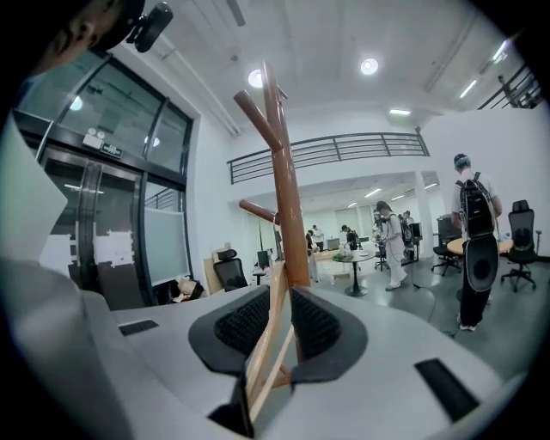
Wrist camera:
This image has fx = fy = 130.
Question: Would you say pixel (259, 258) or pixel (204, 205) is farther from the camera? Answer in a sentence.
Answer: That would be pixel (259, 258).

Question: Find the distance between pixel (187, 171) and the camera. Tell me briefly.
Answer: Maybe 2.61 metres.

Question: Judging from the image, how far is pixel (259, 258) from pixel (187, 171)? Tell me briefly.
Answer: ~3.92 metres

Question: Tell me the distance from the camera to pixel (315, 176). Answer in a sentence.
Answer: It's about 3.34 metres away.

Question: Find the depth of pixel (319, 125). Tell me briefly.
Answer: 3.54 metres.

